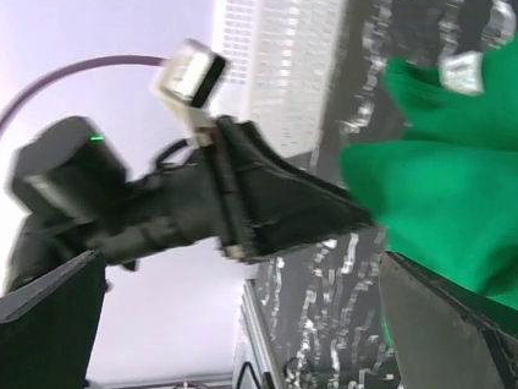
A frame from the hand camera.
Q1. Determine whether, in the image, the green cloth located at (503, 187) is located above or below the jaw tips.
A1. above

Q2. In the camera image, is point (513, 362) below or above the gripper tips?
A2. below

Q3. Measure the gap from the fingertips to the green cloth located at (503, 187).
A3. ~12.0 cm

